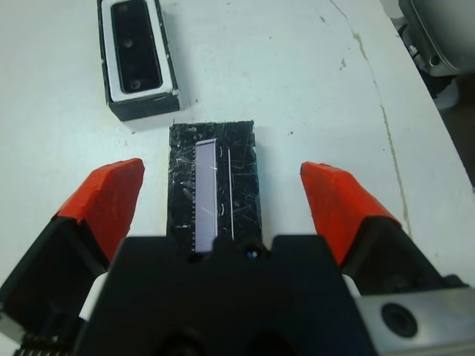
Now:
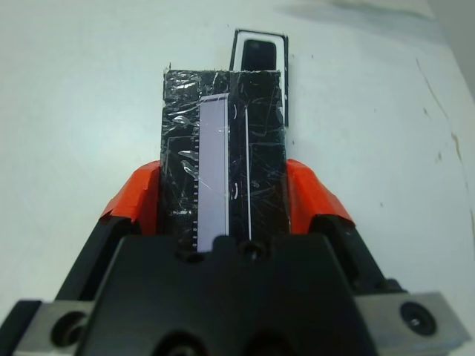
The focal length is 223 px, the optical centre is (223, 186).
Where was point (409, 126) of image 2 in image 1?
[308, 42]
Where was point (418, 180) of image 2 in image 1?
[326, 97]
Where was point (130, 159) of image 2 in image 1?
[40, 179]
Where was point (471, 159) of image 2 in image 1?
[378, 54]
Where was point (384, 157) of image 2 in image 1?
[288, 85]
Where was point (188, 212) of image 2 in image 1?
moved
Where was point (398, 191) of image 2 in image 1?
[307, 116]
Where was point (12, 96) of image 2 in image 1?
out of view
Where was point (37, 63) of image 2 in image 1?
out of view
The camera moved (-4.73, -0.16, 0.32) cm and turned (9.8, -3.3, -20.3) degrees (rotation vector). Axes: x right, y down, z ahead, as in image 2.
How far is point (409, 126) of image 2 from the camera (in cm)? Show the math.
In image 1: (308, 42)
Lens distortion: small
Without the rotation = (308, 42) rotated by (-9.8, 3.3, 20.3) degrees = (352, 125)
Shift in x = 352 - 409 = -57 px
Pixels from centre = 352 - 223 = 129 px
Depth = (focal length * move right - pixels from centre * move ahead) / shift = (223 * (-4.73) - 129 * 0.32) / (-57) = (-1054.79 - 41.28) / (-57) = -1096.07 / (-57) = 19.2 cm
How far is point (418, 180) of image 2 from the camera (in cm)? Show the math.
In image 1: (326, 97)
Lens distortion: small
Without the rotation = (326, 97) rotated by (-9.8, 3.3, 20.3) degrees = (356, 178)
Shift in x = 356 - 418 = -62 px
Pixels from centre = 356 - 223 = 133 px
Depth = (focal length * move right - pixels from centre * move ahead) / shift = (223 * (-4.73) - 133 * 0.32) / (-62) = (-1054.79 - 42.56) / (-62) = -1097.35 / (-62) = 17.7 cm
